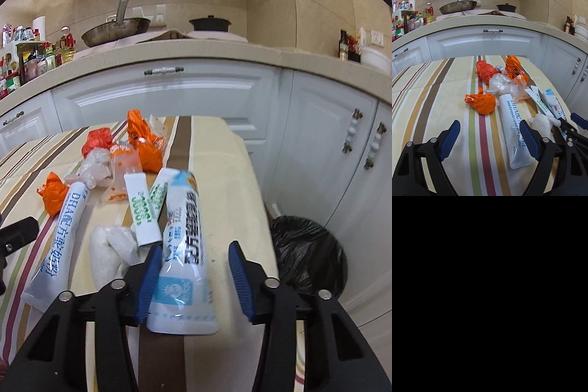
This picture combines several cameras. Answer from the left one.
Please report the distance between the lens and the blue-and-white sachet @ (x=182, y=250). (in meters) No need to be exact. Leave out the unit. 0.12
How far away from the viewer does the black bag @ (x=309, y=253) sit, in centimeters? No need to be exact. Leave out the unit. 45
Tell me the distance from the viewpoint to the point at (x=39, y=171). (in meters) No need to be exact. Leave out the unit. 0.26
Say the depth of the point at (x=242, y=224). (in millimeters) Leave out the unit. 167
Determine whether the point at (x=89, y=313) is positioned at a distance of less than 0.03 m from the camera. no
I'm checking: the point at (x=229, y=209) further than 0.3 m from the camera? no
